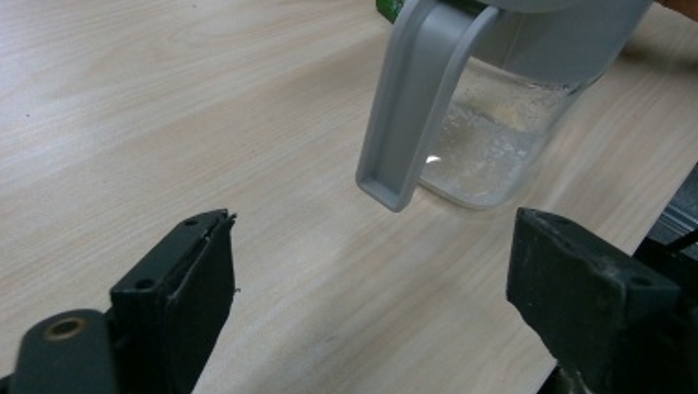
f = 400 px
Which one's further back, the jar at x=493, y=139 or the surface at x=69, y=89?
The surface at x=69, y=89.
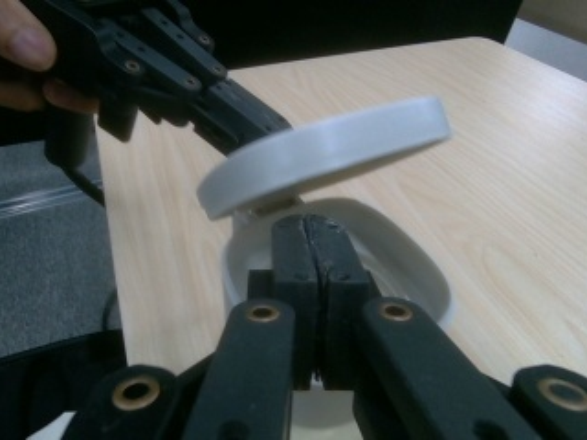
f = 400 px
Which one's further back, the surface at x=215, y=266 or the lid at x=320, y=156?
The surface at x=215, y=266.
